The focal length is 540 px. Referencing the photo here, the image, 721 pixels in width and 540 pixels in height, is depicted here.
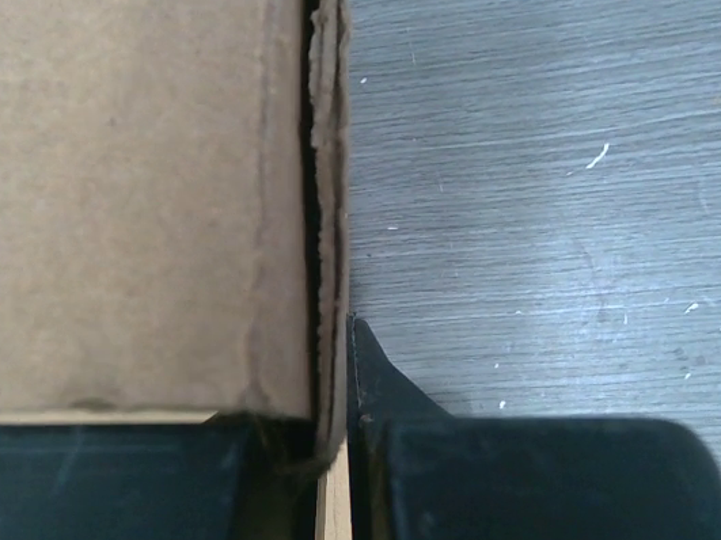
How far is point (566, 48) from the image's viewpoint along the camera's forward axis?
21.5 cm

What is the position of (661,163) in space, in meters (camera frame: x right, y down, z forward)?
(0.121, -0.043, 0.216)

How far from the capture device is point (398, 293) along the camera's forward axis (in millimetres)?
236

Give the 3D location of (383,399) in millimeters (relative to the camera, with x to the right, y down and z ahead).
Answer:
(4, 21, 88)

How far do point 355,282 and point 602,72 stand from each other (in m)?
0.133

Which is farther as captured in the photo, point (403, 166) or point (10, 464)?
point (403, 166)

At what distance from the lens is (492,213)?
0.227 m

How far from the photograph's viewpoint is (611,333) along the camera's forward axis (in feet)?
0.742

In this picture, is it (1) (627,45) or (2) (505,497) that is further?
(1) (627,45)

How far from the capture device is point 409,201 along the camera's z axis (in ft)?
0.756

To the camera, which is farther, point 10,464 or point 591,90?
point 591,90

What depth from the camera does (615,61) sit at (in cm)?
21.3

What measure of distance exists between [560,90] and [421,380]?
13.5cm

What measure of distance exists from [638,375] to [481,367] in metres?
0.065

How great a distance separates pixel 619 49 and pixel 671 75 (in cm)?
2.2

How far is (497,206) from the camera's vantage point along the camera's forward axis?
0.741 feet

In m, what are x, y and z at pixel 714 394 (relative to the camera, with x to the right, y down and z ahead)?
(0.146, 0.051, 0.224)

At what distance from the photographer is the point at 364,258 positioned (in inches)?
9.29

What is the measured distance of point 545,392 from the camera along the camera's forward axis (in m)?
0.233

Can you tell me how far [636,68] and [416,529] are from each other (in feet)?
0.750

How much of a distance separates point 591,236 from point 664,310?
42 mm
